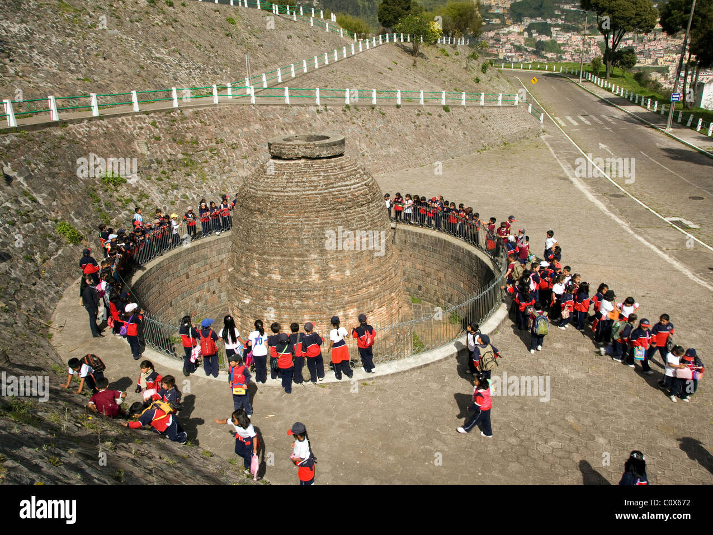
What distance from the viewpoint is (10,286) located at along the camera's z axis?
1180cm

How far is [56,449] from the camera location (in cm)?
638

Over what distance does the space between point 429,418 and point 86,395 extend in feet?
20.8

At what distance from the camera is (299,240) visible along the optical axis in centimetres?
1197

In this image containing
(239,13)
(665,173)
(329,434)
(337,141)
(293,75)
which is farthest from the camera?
(239,13)

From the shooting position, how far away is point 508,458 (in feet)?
25.6

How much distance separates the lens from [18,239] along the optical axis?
13.1 metres

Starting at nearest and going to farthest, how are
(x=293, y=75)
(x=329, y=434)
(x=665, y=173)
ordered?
(x=329, y=434) < (x=665, y=173) < (x=293, y=75)

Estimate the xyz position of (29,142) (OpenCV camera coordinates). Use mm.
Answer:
(-10767, -4104, 15640)

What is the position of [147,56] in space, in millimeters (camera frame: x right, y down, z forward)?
(-13136, -13263, 29899)

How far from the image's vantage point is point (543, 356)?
34.8ft

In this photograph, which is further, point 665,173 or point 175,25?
point 175,25

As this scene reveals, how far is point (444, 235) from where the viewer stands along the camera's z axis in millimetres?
17509

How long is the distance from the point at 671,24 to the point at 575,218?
130 ft

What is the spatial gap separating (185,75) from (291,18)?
69.5 ft

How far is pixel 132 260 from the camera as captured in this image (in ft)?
47.1

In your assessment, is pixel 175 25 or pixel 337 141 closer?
pixel 337 141

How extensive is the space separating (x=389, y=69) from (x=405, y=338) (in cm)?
3683

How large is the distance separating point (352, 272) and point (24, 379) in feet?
24.1

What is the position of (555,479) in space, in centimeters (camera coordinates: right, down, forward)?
(307, 327, 735)

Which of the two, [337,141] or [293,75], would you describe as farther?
[293,75]

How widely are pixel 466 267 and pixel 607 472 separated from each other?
947cm

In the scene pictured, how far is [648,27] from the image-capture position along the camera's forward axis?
180ft
